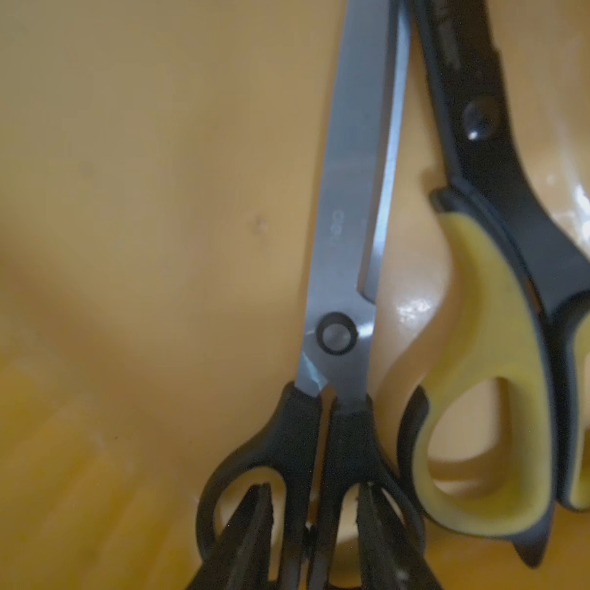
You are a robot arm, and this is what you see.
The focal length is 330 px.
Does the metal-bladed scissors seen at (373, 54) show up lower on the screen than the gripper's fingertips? Nope
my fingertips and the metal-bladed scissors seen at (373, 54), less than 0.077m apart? Nope
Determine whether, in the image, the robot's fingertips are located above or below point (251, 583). Above
